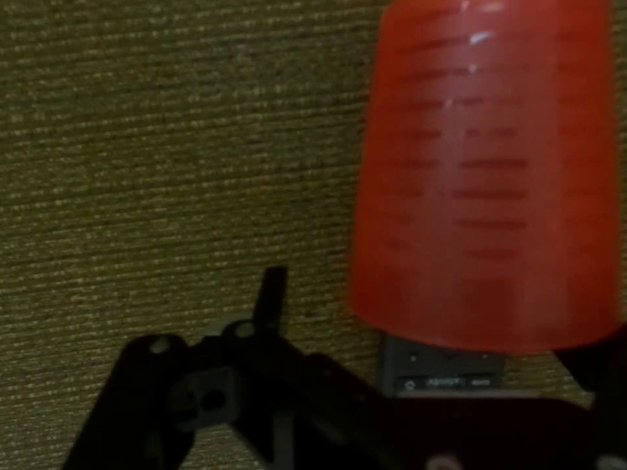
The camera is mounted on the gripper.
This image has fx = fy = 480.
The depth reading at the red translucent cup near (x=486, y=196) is 0.11m.
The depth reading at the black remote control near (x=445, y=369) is 0.17m.
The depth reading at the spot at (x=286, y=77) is 0.16m.
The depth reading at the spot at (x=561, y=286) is 0.11m.
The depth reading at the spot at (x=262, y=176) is 0.16m.
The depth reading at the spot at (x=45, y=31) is 0.15m.
